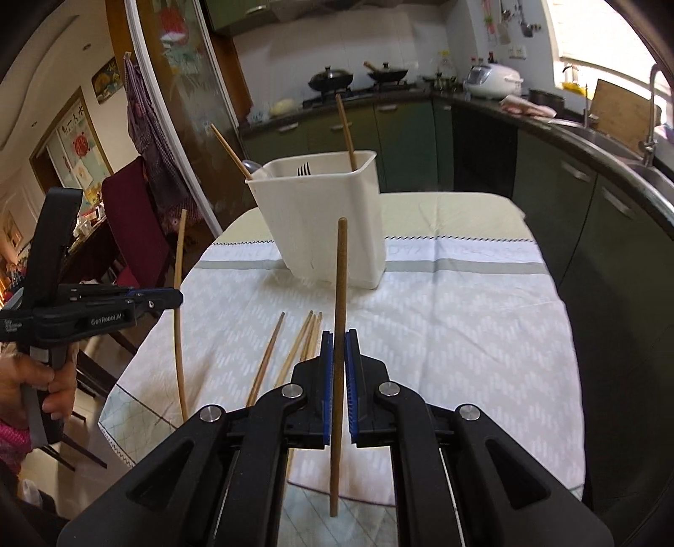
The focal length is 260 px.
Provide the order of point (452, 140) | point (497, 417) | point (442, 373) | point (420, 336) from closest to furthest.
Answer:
point (497, 417)
point (442, 373)
point (420, 336)
point (452, 140)

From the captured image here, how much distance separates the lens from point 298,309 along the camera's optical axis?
1.075 ft

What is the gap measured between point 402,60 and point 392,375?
7.427 feet

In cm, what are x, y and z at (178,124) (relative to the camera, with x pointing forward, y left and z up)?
(84.1, 68.9, 67.7)

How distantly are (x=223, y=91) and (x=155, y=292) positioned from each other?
5.604 ft

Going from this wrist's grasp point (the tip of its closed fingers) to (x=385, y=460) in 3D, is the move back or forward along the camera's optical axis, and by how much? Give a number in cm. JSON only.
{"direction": "forward", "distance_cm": 5.0}

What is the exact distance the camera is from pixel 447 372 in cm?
22.3

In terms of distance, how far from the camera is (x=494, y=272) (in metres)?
0.29

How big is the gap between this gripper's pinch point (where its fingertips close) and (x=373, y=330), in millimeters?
159

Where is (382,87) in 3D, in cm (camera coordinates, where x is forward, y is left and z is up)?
(143.9, -33.1, 133.6)

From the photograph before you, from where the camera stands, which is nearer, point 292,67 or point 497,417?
point 497,417

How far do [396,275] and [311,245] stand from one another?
0.12 metres

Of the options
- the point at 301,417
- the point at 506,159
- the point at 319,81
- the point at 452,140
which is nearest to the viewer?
the point at 301,417

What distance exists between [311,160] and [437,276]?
0.21 metres

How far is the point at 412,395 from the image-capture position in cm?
7.6

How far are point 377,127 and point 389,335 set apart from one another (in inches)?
62.33

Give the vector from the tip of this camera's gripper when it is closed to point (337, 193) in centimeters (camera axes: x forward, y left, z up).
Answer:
(10.2, -0.1, 11.5)

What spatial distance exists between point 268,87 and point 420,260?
2070 millimetres

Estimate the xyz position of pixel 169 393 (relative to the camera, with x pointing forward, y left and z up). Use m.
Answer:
(0.268, 0.219, -0.153)

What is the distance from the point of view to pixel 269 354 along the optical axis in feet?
0.94

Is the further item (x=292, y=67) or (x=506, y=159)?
(x=292, y=67)

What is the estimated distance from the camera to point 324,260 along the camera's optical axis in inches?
12.48

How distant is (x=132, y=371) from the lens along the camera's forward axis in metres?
0.30

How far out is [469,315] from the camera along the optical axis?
0.26 meters

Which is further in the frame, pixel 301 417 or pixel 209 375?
pixel 209 375

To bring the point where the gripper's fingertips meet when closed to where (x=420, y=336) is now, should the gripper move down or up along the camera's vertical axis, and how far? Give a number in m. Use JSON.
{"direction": "down", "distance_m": 0.025}

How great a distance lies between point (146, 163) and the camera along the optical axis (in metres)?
0.94
